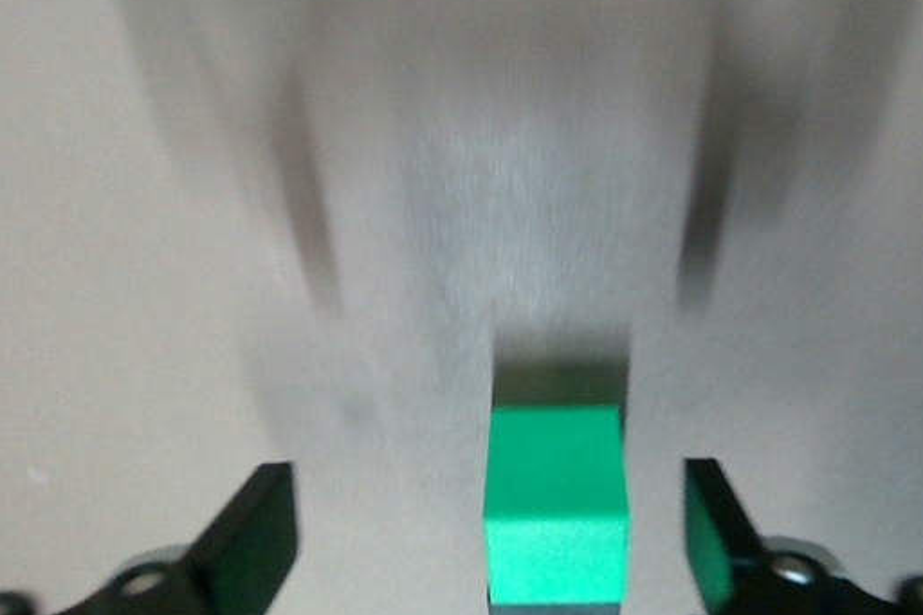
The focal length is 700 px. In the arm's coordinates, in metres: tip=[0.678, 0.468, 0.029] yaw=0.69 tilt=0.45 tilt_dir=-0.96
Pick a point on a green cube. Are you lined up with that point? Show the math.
Green cube: pixel (557, 504)
Where the gripper would land: (500, 366)
Error right in the image ~ 0.016 m
Error up in the image ~ -0.011 m
Image right, in the arm's axes = (cos(yaw), sin(yaw)) = (cos(0.69), sin(0.69)) = (0.771, 0.637)
Image up, in the arm's axes = (-sin(yaw), cos(yaw)) = (-0.637, 0.771)
Move = error right * image right + error up * image up = 0.016 * (0.771, 0.637) + (-0.011) * (-0.637, 0.771) = (0.019, 0.002) m
New position = tip + move = (0.678, 0.468) + (0.019, 0.002) = (0.697, 0.470) m
Distance to move = sqrt(0.019**2 + 0.002**2) = 0.019 m
Lined up (within 0.02 m)? 0.019 < 0.02, so yes
